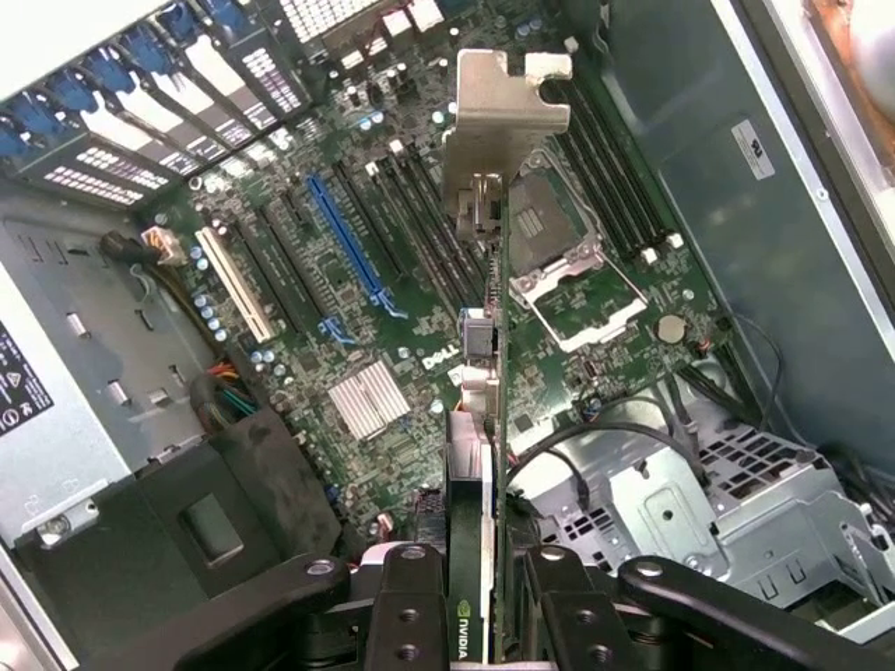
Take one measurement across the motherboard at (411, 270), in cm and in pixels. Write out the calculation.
Real size ≈ 30.8 cm
Edge pixels: (250, 364), (633, 143)
Apparent size = √((633 − 250)² + (364 − 143)²) = 442 px
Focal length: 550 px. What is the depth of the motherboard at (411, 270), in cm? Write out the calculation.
Distance from the camera = focal length × real size / apparent size = 550 × 30.8 / 442 = 38.3 cm
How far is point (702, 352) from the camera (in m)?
0.376
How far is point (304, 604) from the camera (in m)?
0.090
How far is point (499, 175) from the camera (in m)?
0.140
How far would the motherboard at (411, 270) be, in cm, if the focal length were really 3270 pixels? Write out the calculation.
Distance from the camera = focal length × real size / apparent size = 3270 × 30.8 / 442 = 227.9 cm
